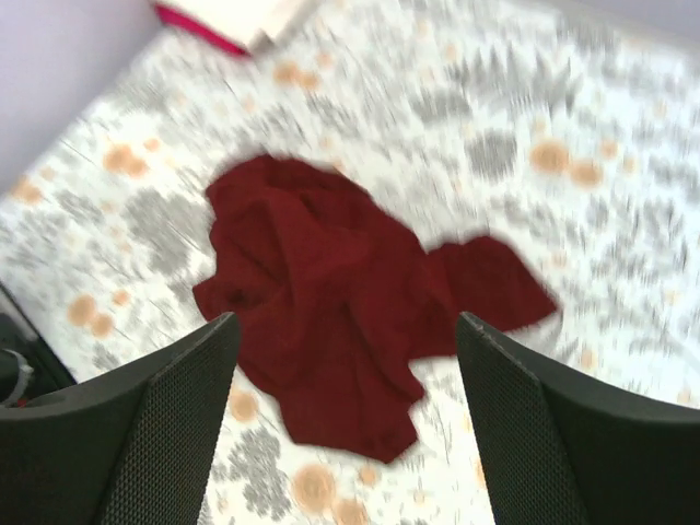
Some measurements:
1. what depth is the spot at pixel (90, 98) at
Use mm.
Looks like 687mm.
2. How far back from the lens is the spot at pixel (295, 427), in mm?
Roughly 417mm from the viewpoint.
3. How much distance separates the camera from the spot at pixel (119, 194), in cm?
Approximately 57.7cm.
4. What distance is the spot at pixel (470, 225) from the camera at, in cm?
Approximately 45.1cm.
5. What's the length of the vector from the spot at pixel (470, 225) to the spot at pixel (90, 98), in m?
approx 0.638m
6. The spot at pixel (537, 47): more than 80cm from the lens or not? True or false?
false
